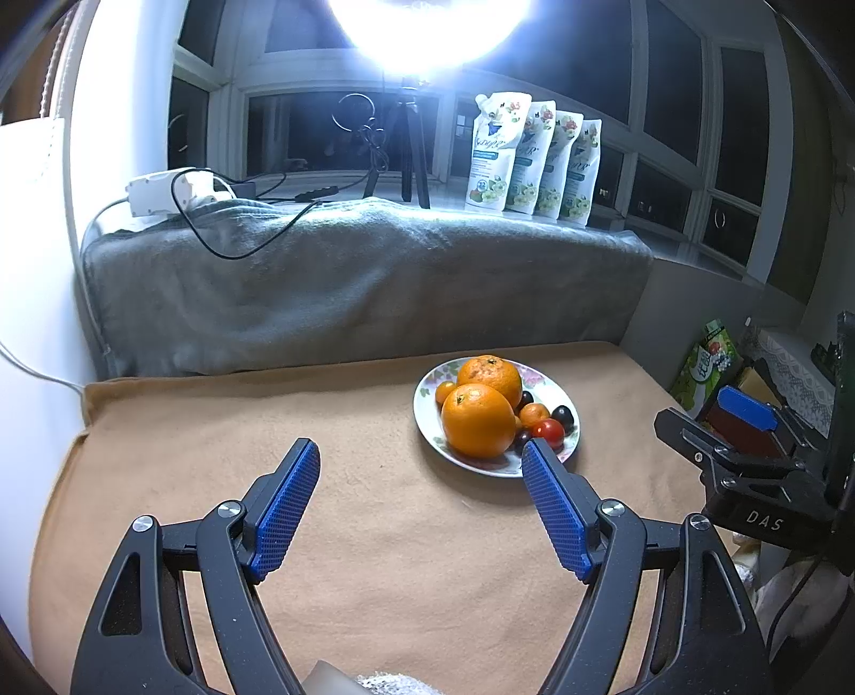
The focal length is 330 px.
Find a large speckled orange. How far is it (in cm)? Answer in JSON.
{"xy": [479, 423], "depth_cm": 26.2}
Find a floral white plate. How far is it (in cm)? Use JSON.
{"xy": [538, 384], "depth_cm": 37.8}
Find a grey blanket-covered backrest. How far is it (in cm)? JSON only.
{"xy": [372, 278], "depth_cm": 33.5}
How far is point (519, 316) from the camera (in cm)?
42.9
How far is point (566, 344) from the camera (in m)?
0.482
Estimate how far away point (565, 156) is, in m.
0.470
